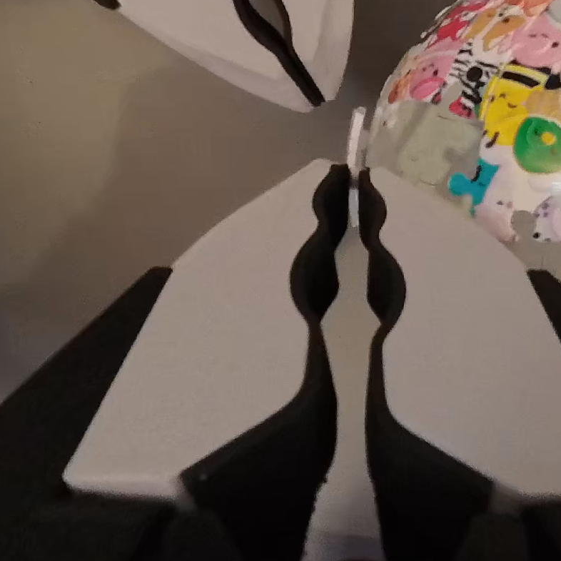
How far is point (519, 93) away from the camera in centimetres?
11.5

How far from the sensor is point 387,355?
0.079 meters

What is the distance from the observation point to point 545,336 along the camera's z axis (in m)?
0.079

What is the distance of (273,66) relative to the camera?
142mm

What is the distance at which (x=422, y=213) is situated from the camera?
10.5 centimetres

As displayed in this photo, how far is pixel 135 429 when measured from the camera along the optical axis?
74 mm

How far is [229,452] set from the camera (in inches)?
2.74

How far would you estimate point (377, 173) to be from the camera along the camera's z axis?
0.378 feet
